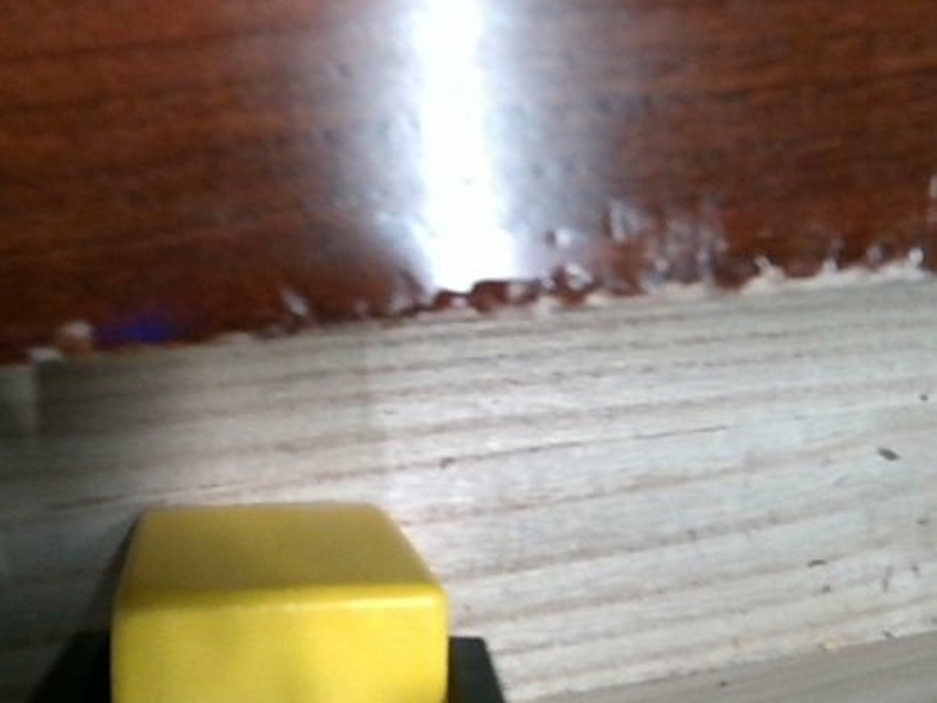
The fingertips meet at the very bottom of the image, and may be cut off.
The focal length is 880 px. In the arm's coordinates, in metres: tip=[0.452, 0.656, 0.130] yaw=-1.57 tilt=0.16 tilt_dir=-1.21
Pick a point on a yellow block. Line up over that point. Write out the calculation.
Yellow block: at (280, 629)
Going straight down, the gripper lands at: (286, 681)
Gap right in the picture ≈ -0.004 m
Gap up in the picture ≈ 0.022 m
Picture right, in the arm's axes = (cos(yaw), sin(yaw)) = (cos(-1.57), sin(-1.57)) = (0.001, -1.000)
Picture up, in the arm's axes = (-sin(yaw), cos(yaw)) = (1.000, 0.001)
Move = gap right × picture right + gap up × picture up = -0.004 × (0.001, -1.000) + 0.022 × (1.000, 0.001) = (0.022, 0.004) m
Target = tip + move = (0.452, 0.656) + (0.022, 0.004) = (0.474, 0.660) m
Distance to move = √(0.022² + 0.004²) = 0.022 m
Lined up before moving (within 0.02 m)? 0.022 ≥ 0.02, so no
